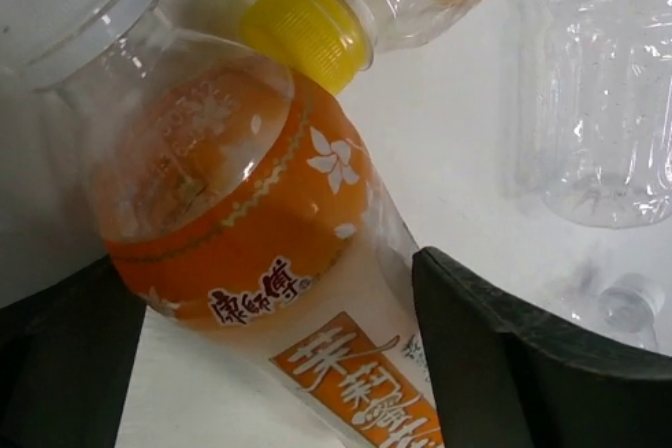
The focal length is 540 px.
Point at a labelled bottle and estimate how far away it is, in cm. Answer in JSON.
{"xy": [245, 210], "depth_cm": 9.3}
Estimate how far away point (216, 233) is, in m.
0.093
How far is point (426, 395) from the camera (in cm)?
15.1
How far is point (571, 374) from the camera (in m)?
0.065
